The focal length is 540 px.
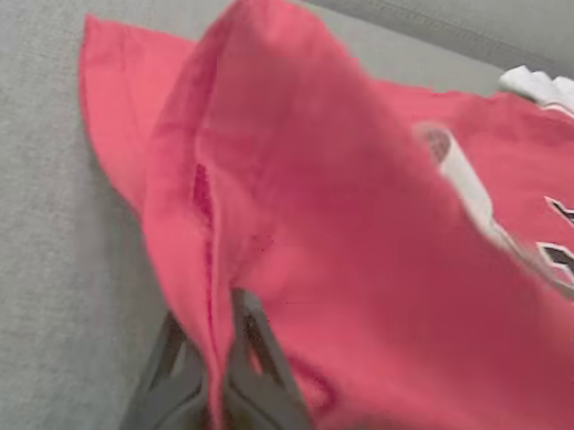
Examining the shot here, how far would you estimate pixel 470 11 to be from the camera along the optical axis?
0.57 m

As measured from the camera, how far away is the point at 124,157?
0.627 ft

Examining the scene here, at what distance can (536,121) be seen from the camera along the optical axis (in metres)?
0.33

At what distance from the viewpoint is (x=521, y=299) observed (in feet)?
0.52

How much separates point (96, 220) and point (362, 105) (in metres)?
0.10

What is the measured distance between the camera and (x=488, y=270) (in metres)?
0.15

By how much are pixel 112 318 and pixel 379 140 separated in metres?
0.09

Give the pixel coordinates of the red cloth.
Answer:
(282,210)

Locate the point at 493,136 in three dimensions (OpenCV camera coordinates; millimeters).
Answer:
(111, -42, 313)

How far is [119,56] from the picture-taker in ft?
0.78

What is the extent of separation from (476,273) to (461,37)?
46.3 centimetres

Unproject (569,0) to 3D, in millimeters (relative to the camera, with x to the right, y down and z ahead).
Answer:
(310, -237, 658)

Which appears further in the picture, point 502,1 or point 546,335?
point 502,1

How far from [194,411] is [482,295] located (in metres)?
0.11

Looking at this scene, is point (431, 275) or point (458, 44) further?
point (458, 44)

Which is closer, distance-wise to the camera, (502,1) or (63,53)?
(63,53)

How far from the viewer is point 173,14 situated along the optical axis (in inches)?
11.46

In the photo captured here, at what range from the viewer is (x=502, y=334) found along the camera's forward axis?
0.16m
